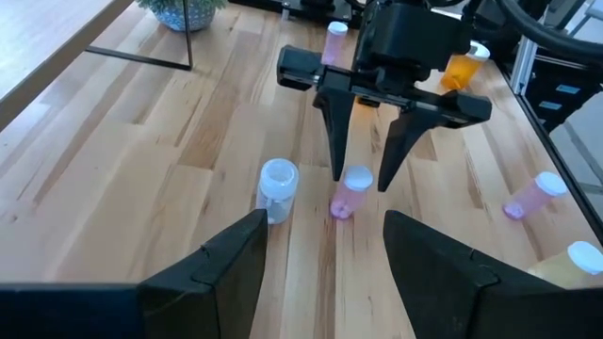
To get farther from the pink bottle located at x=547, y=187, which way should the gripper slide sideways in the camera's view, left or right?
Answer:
left
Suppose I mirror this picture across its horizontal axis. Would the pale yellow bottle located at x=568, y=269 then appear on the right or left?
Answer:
right
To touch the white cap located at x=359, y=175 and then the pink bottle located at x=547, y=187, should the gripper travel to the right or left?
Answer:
right
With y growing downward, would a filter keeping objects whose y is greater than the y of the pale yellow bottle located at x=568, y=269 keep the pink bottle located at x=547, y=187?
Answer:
no
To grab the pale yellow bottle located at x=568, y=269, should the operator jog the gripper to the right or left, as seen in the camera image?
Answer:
right
